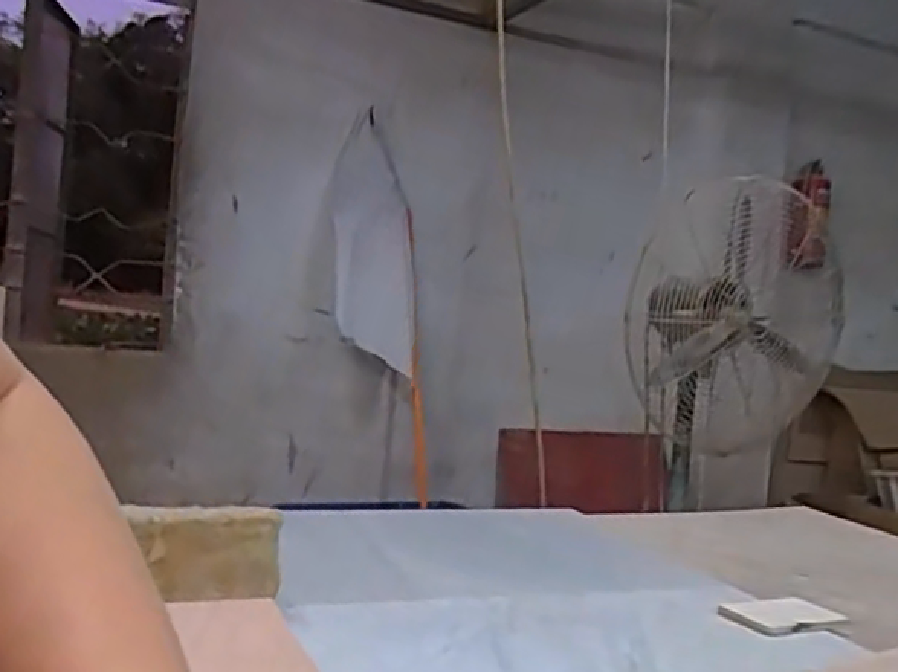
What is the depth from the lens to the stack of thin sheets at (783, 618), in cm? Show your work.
Opposite edges: (717, 607), (847, 621)
Physical span across the line of sight ≈ 14.4 cm
Span in pixels = √((847 − 717)² + (621 − 607)²) = 131 px
Focal length ≈ 860 px
Distance from the camera = focal length × physical span / span in pixels = 860 × 14.4 / 131 = 94.5 cm
